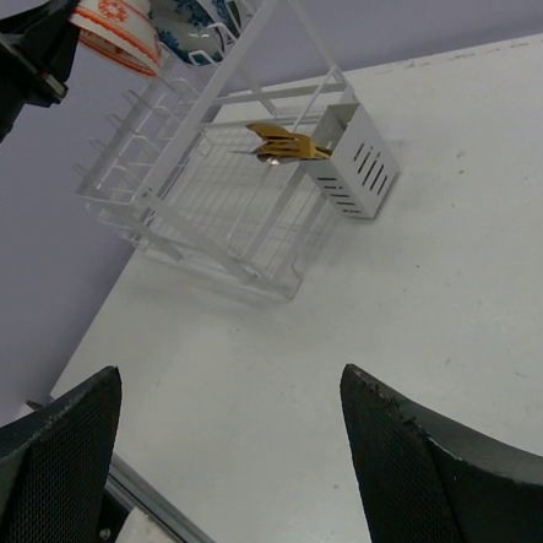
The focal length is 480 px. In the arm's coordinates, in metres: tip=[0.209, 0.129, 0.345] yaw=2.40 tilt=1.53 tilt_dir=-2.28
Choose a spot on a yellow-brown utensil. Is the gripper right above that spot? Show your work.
Yellow-brown utensil: at (281, 142)
Going straight down, the gripper lands at: (505, 534)
Gap right in the picture ≈ -0.062 m
Gap up in the picture ≈ 0.343 m
Picture right, in the arm's axes = (cos(yaw), sin(yaw)) = (cos(2.40), sin(2.40)) = (-0.737, 0.675)
Picture up, in the arm's axes = (-sin(yaw), cos(yaw)) = (-0.675, -0.737)
Move = gap right × picture right + gap up × picture up = -0.062 × (-0.737, 0.675) + 0.343 × (-0.675, -0.737) = (-0.186, -0.295) m
Target = tip + move = (0.209, 0.129) + (-0.186, -0.295) = (0.023, -0.166) m
Length of the move = √((-0.186)² + (-0.295)²) = 0.349 m
Lined up (within 0.02 m)? 0.349 ≥ 0.02, so no
